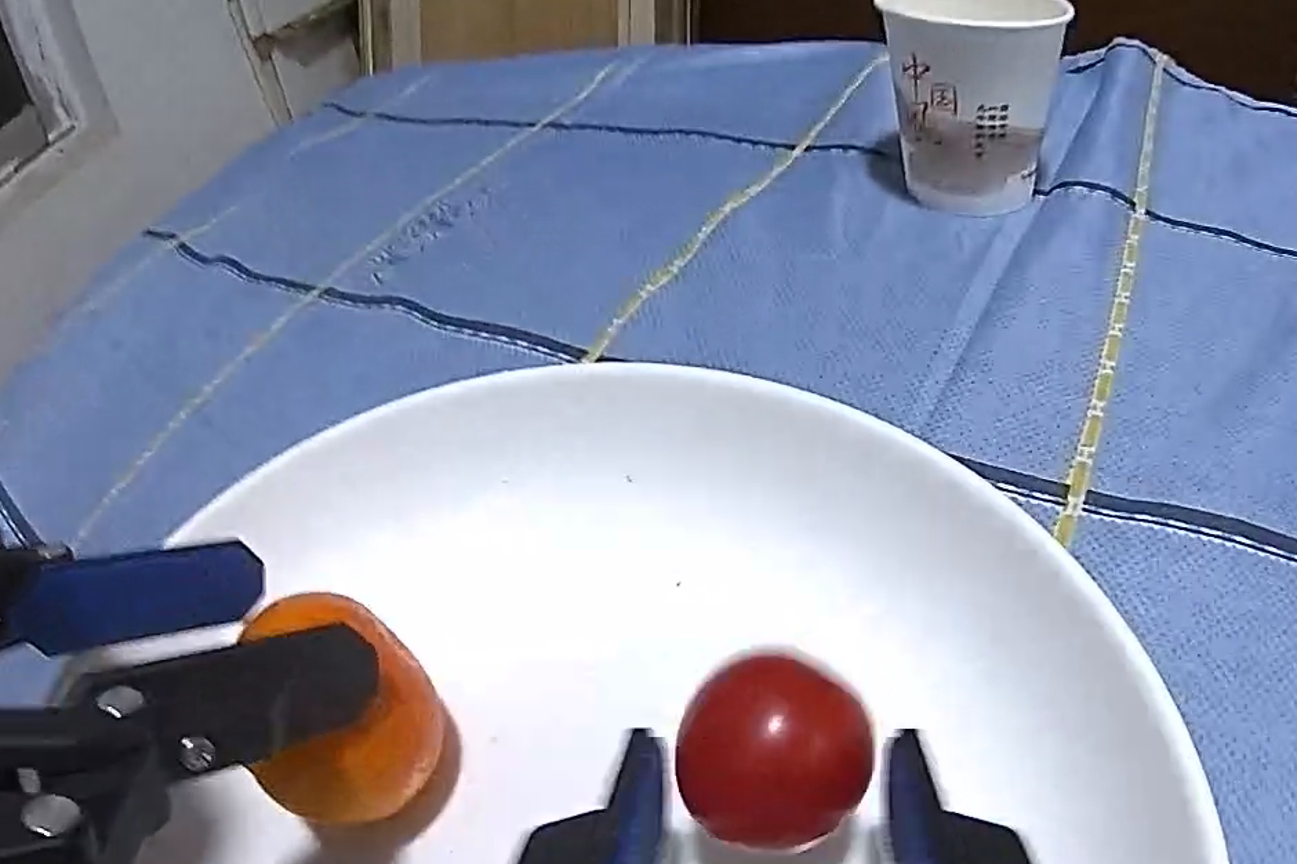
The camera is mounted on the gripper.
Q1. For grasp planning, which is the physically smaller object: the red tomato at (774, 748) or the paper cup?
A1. the red tomato

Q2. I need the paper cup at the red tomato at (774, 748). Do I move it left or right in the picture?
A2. left

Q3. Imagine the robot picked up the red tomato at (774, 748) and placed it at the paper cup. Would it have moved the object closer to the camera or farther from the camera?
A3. farther

